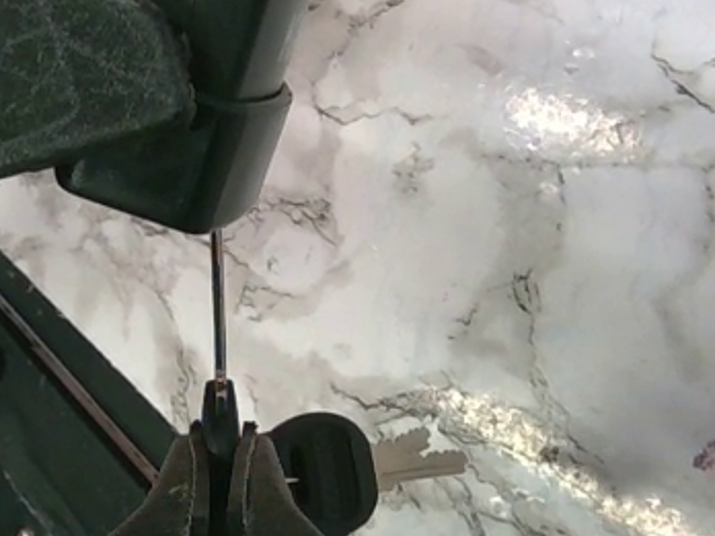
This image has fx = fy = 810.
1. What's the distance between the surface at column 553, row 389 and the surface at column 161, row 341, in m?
0.186
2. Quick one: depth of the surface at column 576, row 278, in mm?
242
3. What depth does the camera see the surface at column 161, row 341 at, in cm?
35.6
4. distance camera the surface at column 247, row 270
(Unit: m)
0.329
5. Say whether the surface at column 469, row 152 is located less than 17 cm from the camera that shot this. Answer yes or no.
no
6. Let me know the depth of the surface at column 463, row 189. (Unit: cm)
27.0
